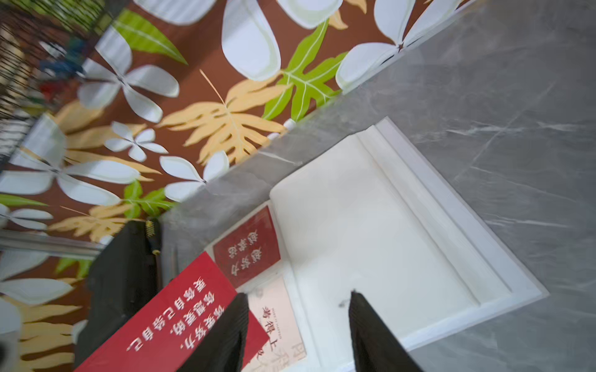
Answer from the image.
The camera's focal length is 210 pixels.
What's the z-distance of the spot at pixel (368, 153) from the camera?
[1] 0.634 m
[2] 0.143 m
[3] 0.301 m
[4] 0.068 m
3
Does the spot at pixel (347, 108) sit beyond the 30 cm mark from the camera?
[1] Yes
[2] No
1
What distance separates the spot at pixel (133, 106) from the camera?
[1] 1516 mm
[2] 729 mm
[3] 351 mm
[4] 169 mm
3
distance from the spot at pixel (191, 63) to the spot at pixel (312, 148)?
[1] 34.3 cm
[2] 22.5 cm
2
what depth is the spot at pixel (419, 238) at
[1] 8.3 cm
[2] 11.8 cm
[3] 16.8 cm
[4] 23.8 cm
4
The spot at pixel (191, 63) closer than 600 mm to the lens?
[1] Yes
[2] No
1
